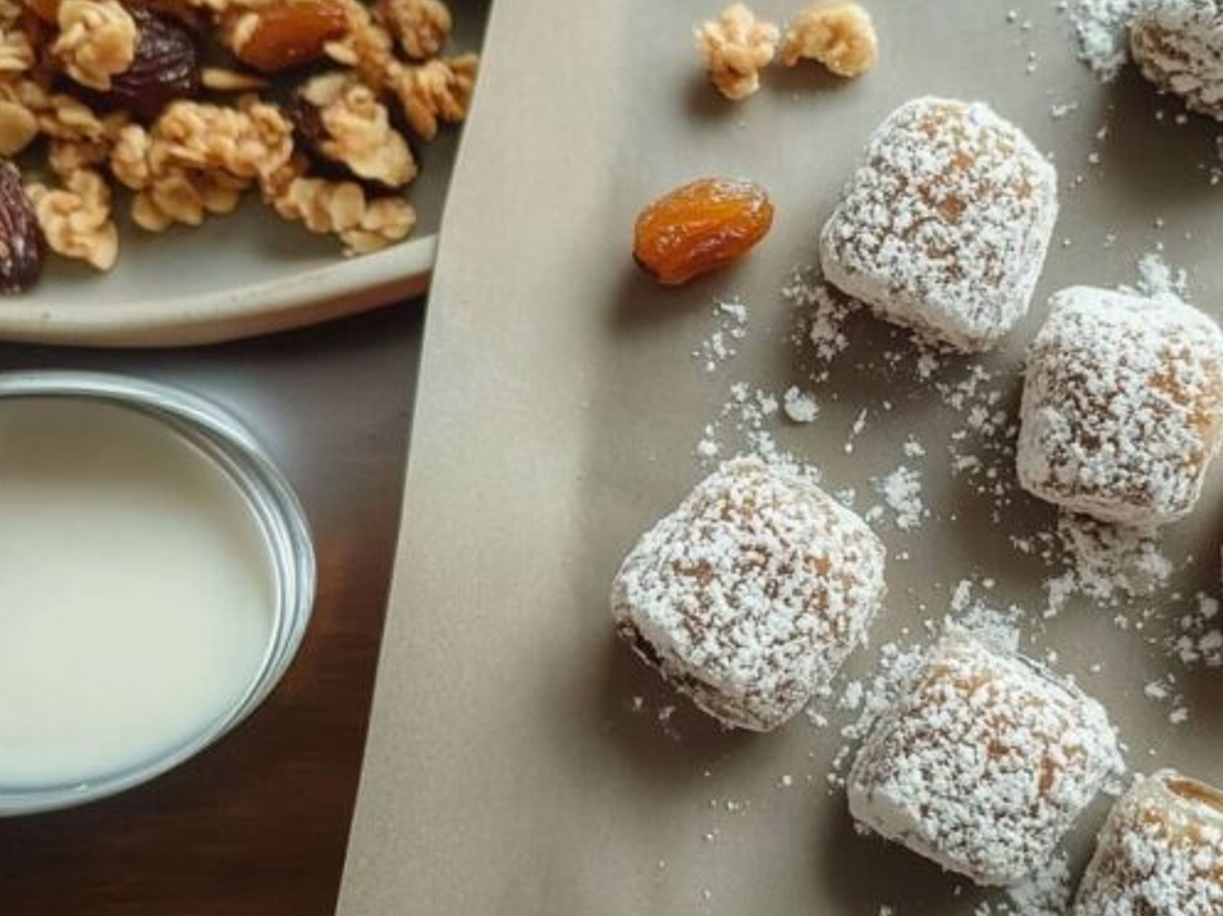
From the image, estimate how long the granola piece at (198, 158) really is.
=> 2.1 cm
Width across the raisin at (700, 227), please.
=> 1.0 cm
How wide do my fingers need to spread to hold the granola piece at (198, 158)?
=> 1.4 cm
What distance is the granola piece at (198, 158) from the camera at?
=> 25.4 cm
